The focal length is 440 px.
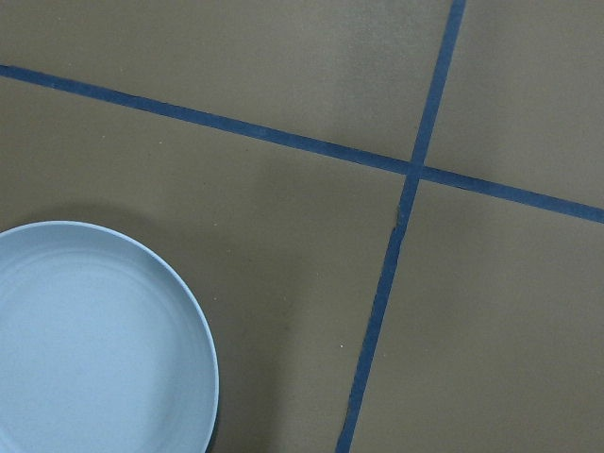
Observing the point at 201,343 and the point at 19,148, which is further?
the point at 19,148

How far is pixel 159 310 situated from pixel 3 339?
0.12 m

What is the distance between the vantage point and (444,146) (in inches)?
12.74

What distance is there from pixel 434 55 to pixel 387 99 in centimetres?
4.8

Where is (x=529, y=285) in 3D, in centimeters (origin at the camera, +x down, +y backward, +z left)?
(4.4, -31.9, -16.6)

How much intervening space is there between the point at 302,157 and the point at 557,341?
231 mm

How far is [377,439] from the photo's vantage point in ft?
1.06

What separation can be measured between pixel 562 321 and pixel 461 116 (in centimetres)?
16.7

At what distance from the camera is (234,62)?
0.33 m

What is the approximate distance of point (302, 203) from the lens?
1.075 ft

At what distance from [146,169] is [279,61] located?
0.13 m

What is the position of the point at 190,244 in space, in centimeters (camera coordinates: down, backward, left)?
(1.5, -33.1, 8.6)

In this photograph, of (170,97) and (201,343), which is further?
(170,97)

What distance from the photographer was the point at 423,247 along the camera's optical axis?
1.061ft

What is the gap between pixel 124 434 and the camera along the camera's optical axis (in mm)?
326

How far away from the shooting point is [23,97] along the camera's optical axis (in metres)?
0.34

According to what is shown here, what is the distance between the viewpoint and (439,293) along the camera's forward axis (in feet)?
1.06

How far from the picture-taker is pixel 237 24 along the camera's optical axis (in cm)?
33.2

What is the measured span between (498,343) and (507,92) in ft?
0.60

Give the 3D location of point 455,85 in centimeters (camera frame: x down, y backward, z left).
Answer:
(-10.4, -32.4, -11.3)
